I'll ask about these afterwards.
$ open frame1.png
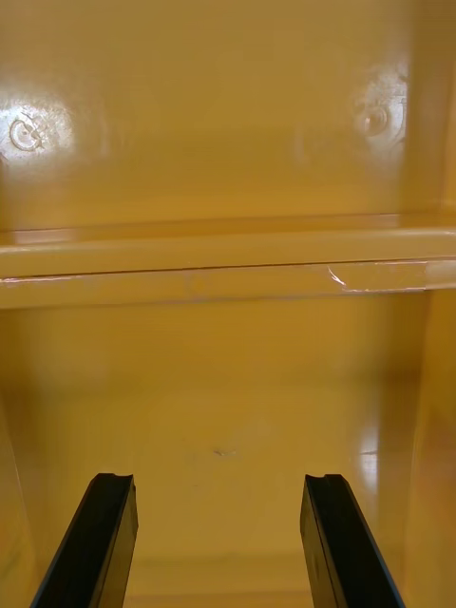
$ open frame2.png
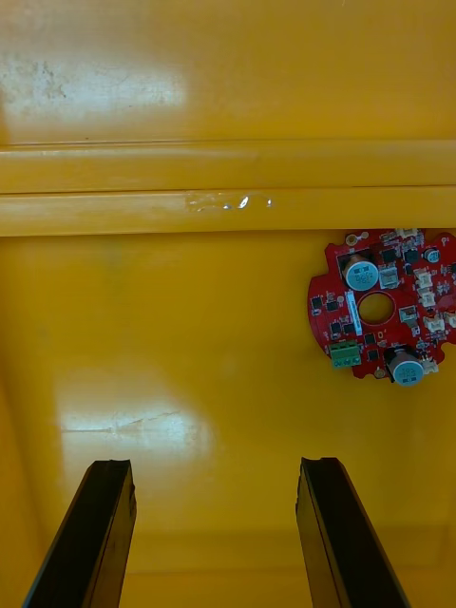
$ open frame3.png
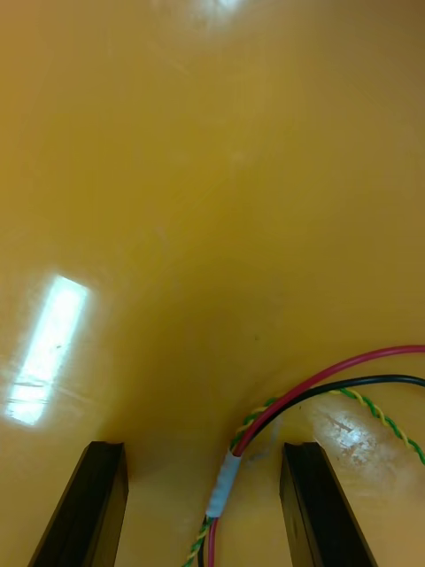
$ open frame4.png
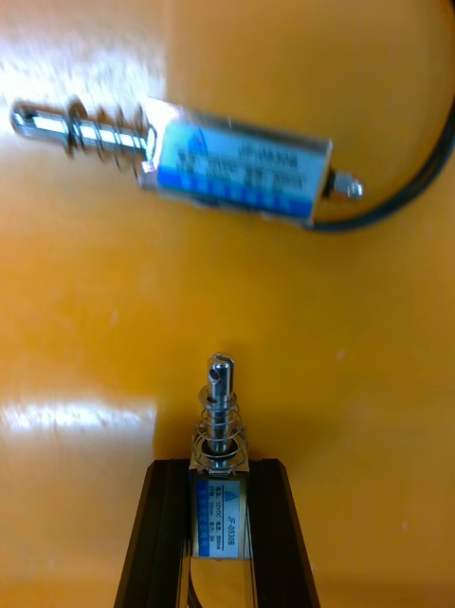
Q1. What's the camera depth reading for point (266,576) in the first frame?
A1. about 31 centimetres

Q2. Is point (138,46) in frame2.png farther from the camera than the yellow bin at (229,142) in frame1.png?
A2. no

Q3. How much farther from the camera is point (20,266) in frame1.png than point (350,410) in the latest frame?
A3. 8 centimetres

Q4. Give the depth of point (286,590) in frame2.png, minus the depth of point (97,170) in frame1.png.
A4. 4 centimetres

